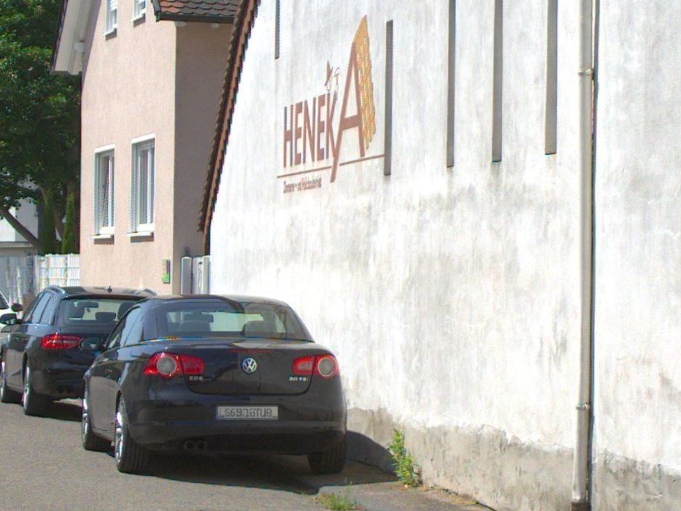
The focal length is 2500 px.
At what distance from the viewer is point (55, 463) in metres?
19.9

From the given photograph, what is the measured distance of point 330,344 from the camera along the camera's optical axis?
62.6 ft

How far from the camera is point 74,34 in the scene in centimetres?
5079

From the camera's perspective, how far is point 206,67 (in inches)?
1341

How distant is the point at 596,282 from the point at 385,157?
5.83m

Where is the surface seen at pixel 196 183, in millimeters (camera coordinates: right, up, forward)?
(-1954, 978, 34053)

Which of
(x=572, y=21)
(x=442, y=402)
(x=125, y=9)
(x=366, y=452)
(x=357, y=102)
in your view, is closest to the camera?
(x=572, y=21)

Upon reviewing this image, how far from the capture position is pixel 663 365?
13.7 metres

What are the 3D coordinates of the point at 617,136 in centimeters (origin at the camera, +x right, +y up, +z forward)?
(161, 68, 1464)

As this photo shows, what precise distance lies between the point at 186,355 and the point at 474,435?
2530 mm

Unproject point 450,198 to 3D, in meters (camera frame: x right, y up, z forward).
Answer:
(0.81, 0.42, 18.56)

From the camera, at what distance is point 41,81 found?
162ft

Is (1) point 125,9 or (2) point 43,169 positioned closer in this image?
(1) point 125,9

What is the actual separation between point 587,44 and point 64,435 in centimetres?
977

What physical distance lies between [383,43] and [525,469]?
5.47 metres

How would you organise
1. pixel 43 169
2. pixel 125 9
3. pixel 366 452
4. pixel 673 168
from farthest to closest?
1. pixel 43 169
2. pixel 125 9
3. pixel 366 452
4. pixel 673 168

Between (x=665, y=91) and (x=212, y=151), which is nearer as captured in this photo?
(x=665, y=91)

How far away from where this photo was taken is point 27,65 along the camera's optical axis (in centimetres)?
4954

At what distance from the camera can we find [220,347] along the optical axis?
745 inches

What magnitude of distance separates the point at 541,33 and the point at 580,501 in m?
3.08

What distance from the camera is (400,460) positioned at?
65.5 feet

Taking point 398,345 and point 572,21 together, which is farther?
point 398,345

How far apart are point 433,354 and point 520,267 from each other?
8.41 feet
